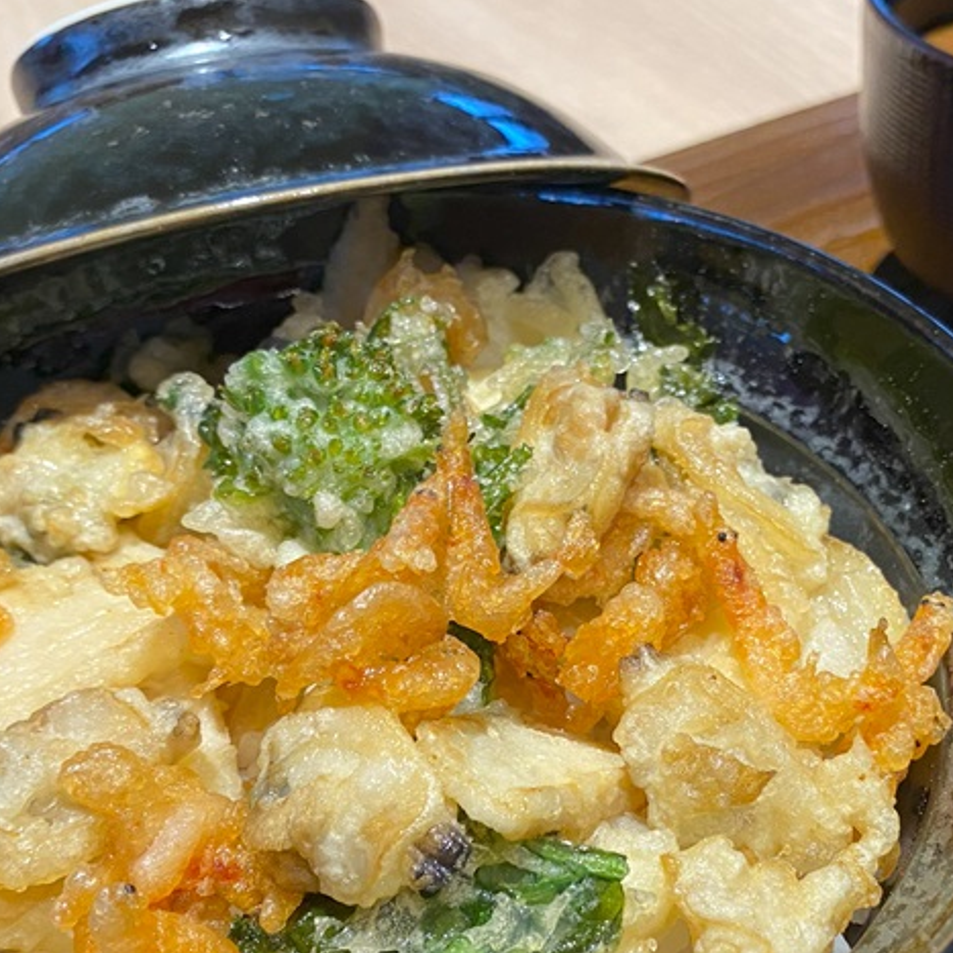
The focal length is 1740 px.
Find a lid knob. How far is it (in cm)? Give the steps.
Location: (190, 33)
Endpoints: (11, 70), (370, 5)
Apparent span = √((370 − 11)² + (70 − 5)²) = 365 px
True span ≈ 5.8 cm
Depth = focal length × true span / apparent span = 1740 × 5.8 / 365 = 27.6 cm
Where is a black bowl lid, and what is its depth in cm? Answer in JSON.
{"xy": [203, 139], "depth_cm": 24.1}
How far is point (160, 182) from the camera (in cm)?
23.6
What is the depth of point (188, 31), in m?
0.273
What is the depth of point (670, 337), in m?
0.278
